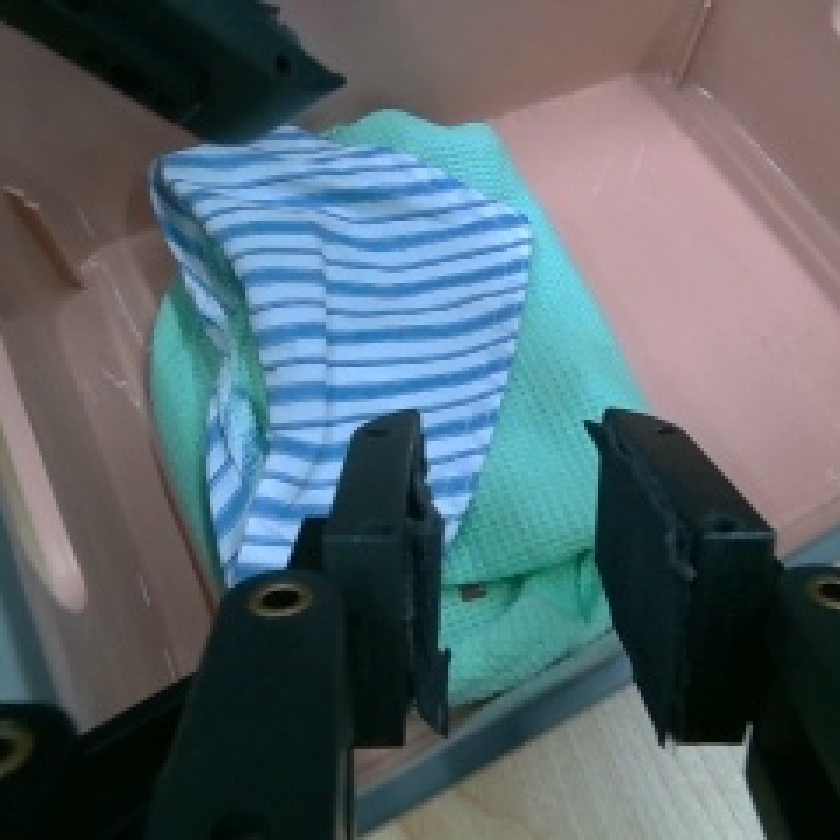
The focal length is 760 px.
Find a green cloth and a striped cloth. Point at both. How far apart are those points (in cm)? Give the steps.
Green cloth: at (523, 593), depth: about 18.5 cm
Striped cloth: at (351, 260), depth: about 20.8 cm
Gap across the image: about 9.7 cm
Depth gap = 20.8 - 18.5 = 2.3 cm
Straight-line distance = sqrt(gap across the image^2 + depth gap^2) = sqrt(9.7^2 + 2.3^2) = 10.0 cm
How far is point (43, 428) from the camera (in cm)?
17.3
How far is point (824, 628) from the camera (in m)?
0.065
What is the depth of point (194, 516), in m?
0.194
